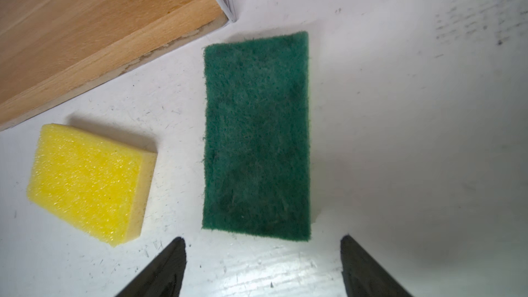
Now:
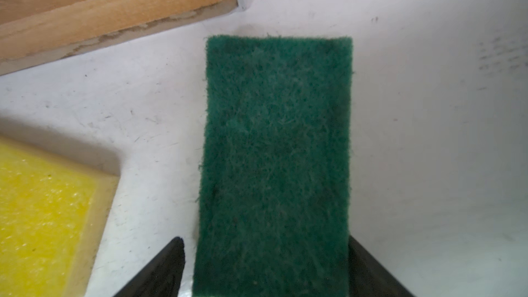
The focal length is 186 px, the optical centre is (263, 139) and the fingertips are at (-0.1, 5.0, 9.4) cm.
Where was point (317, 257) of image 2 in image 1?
[284, 197]
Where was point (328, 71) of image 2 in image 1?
[289, 60]
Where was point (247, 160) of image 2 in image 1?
[234, 131]
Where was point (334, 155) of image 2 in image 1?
[295, 122]
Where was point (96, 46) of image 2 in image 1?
[138, 64]
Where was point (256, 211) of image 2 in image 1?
[241, 167]
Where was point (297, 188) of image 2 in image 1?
[269, 148]
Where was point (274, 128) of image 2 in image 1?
[252, 107]
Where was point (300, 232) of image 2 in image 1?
[272, 180]
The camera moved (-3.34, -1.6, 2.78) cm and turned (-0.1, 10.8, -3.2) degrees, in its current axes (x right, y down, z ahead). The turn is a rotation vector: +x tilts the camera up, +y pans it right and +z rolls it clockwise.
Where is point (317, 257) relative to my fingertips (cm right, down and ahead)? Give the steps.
Match in image 1: (284, 197)
Lens distortion: small
Corrected for the turn = (284, 197) rotated by (0.1, -10.8, 3.2) degrees = (246, 197)
Shift in x = 246 - 317 = -71 px
Pixels from centre = 246 - 263 = -17 px
Depth = (focal length * move right - pixels from centre * move ahead) / shift = (186 * (-3.34) - (-17) * 2.78) / (-71) = (-621.24 - (-47.26)) / (-71) = -573.98 / (-71) = 8.1 cm
Right of the camera ≈ 2.3 cm
Down from the camera ≈ 4.8 cm
From the fingertips = (right, down, depth) - fingertips = (2.3, 4.8, 8.1) - (-0.1, 5.0, 9.4) = (2.4, -0.2, -1.3) cm
Between the fingers? maybe
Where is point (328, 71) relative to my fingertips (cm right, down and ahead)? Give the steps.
Match in image 1: (289, 60)
Lens distortion: small
Corrected for the turn = (289, 60) rotated by (0.1, -10.8, 3.2) degrees = (258, 61)
Shift in x = 258 - 328 = -70 px
Pixels from centre = 258 - 263 = -5 px
Depth = (focal length * move right - pixels from centre * move ahead) / shift = (186 * (-3.34) - (-5) * 2.78) / (-70) = (-621.24 - (-13.9)) / (-70) = -607.34 / (-70) = 8.7 cm
Right of the camera ≈ 3.0 cm
Down from the camera ≈ -2.9 cm
From the fingertips = (right, down, depth) - fingertips = (3.0, -2.9, 8.7) - (-0.1, 5.0, 9.4) = (3.1, -7.9, -0.7) cm
Between the fingers? no
